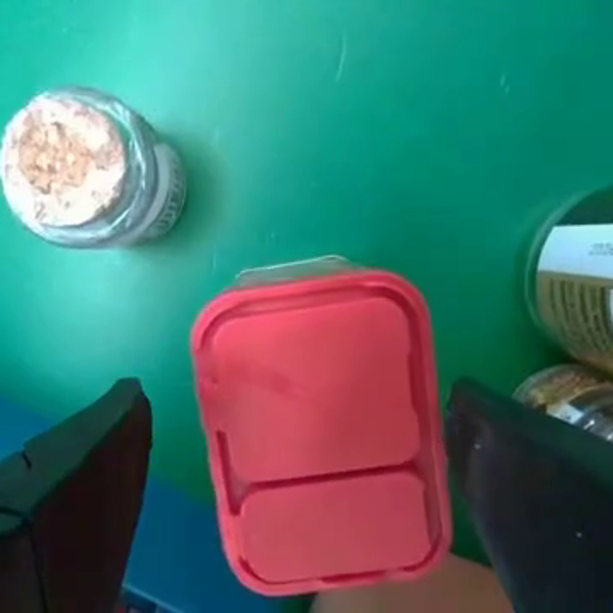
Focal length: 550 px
| the tiny jar at column 91, row 171 left-right relation to gripper | Left. |
| Wrist image vertical direction from the gripper axis for the red lid at column 310, row 346 | Up. |
| the tiny jar at column 91, row 171 vertical alignment error from the gripper axis, hand camera | Up by 4.3 centimeters. |
| the tiny jar at column 91, row 171 approach-axis distance ahead of gripper | 3.0 centimeters. |
| the red lid at column 310, row 346 offset from gripper (L/R) | Right by 0.2 centimeters. |
